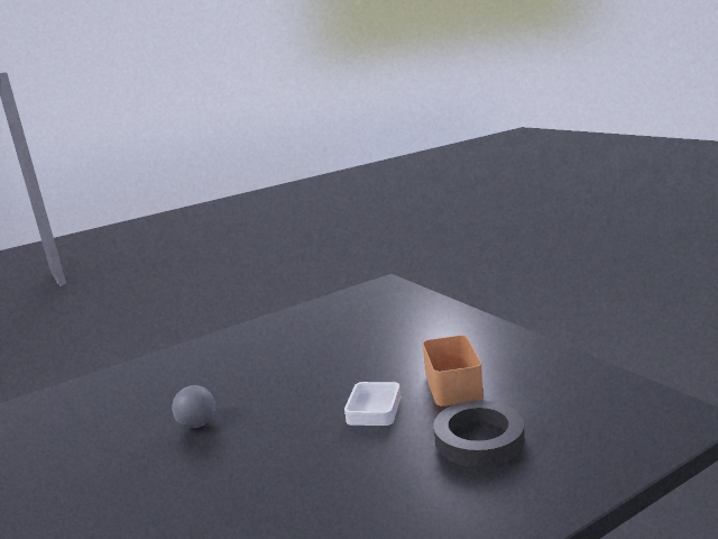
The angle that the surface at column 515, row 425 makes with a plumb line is 90°.
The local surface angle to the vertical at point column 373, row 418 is 3°.
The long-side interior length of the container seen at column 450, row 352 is 10.3 cm.
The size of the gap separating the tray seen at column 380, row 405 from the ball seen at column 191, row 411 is 19.1 cm.
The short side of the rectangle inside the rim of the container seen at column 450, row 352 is 6.6 cm.
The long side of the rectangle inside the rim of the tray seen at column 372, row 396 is 7.6 cm.
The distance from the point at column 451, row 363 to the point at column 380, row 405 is 14.8 cm.
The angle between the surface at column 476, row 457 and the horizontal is 90°.
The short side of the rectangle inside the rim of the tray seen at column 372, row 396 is 6.1 cm.
